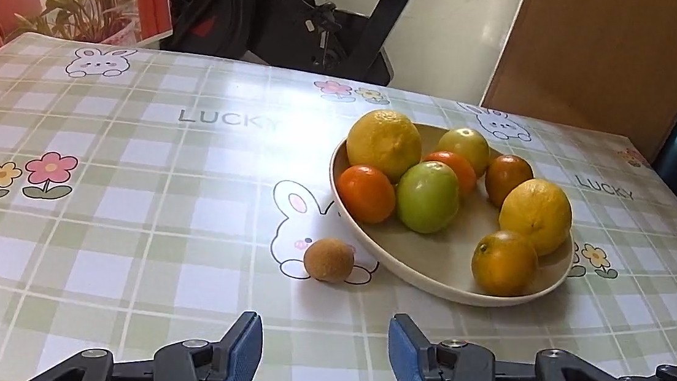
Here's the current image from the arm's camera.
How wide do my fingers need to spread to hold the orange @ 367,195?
0.034 meters
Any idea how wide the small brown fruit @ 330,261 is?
0.030 meters
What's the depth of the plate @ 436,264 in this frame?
0.297 meters
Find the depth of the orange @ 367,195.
0.295 meters
